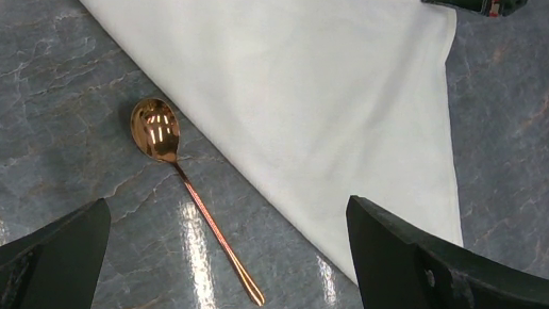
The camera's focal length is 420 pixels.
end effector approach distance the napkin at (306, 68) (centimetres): 25.2
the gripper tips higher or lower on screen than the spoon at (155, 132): lower
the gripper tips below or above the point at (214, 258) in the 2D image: above
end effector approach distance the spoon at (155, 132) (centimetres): 14.2
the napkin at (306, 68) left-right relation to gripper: right
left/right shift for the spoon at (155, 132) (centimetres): left 5.7
